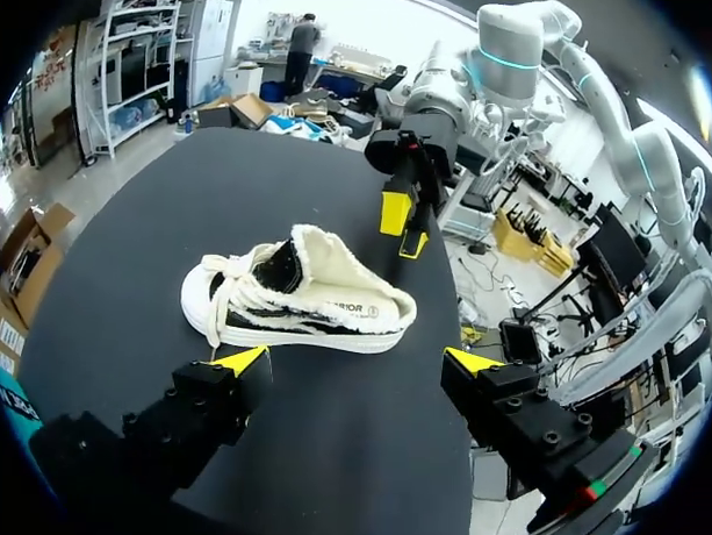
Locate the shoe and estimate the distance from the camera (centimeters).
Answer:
(296, 295), 18.9 centimeters

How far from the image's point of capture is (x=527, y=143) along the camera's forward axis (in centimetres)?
119.2

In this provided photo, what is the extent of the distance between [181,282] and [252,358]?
0.804 feet

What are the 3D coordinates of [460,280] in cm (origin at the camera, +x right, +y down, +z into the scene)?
(70.7, 9.1, 155.8)

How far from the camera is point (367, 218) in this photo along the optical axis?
1.419ft

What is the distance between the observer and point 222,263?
0.207m

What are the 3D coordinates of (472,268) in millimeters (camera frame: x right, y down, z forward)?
(863, 6, 1686)

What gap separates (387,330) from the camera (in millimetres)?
243

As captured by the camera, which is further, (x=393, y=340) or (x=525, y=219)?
(x=525, y=219)

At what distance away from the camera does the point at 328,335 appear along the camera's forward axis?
24.3 cm

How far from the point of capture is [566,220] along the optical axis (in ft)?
11.863

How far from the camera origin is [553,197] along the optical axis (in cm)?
413.8

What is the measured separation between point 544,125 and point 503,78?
52.97 inches

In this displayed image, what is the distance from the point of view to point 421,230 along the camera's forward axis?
29.9cm

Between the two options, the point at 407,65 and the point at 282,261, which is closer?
the point at 282,261

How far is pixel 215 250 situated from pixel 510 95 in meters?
0.481

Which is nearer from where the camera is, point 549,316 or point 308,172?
point 308,172

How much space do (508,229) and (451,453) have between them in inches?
82.84
